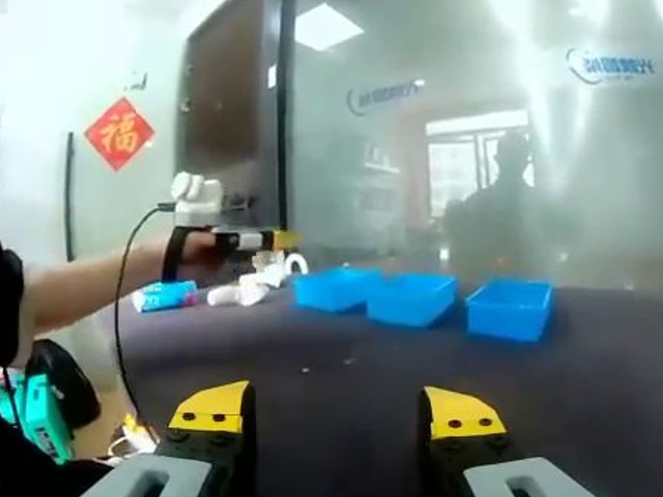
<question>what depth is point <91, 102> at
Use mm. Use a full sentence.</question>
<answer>Point <91, 102> is at a depth of 1256 mm.</answer>
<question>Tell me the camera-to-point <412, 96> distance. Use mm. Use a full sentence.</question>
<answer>Point <412, 96> appears at a camera distance of 747 mm.</answer>
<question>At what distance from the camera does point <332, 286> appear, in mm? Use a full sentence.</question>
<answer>Looking through the camera, point <332, 286> is about 570 mm away.</answer>
